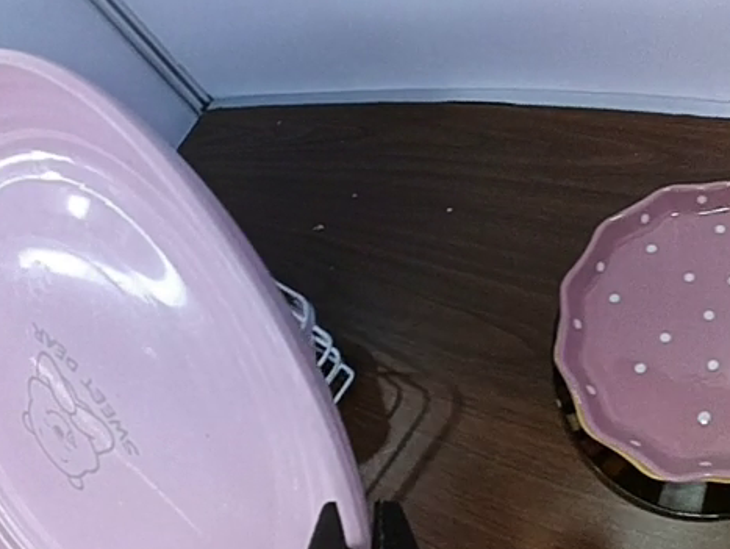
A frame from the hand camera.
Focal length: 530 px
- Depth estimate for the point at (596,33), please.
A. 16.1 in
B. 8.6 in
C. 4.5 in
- A.
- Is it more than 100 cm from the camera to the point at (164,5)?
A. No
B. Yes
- A.
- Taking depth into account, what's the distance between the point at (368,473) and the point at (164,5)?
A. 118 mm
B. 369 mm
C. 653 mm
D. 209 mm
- C.
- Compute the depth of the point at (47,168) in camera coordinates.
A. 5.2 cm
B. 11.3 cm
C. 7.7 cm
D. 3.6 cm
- B.
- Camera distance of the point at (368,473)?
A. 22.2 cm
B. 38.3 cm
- B.
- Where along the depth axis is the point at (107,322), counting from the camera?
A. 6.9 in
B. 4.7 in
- B.
